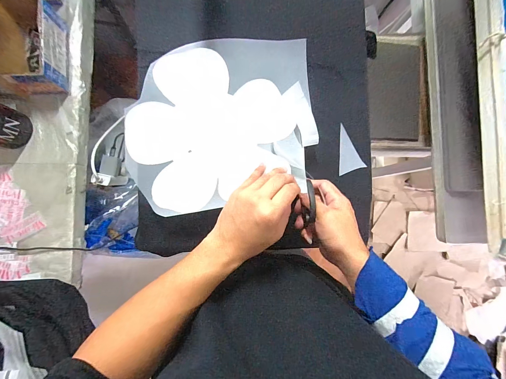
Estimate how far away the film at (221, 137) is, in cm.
39.9
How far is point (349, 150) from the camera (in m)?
0.424
